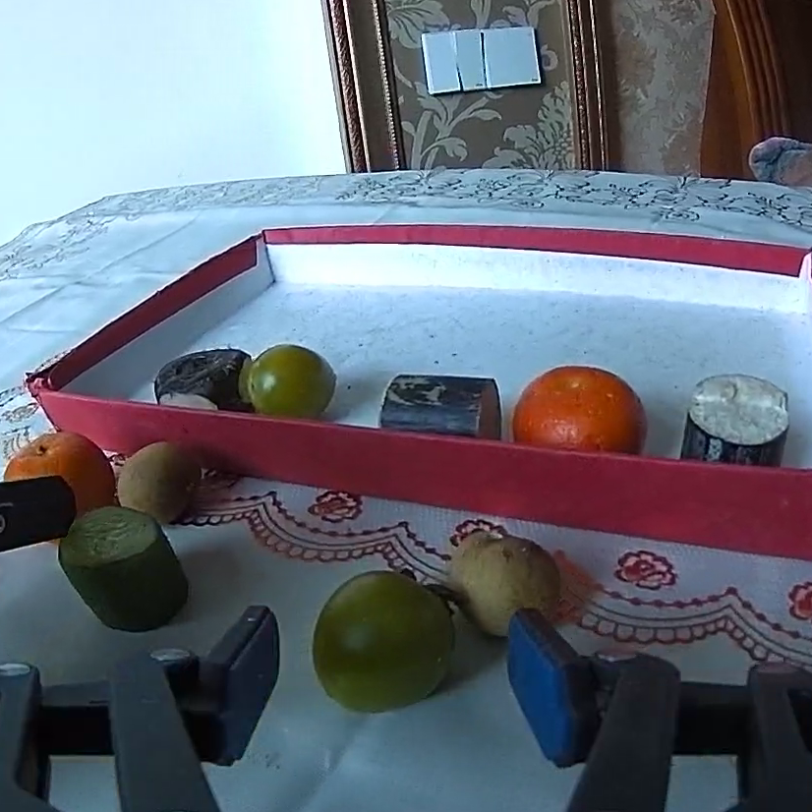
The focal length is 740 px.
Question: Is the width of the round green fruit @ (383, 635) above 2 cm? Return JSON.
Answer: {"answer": true}

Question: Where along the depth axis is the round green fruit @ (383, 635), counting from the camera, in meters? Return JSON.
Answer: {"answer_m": 0.164}

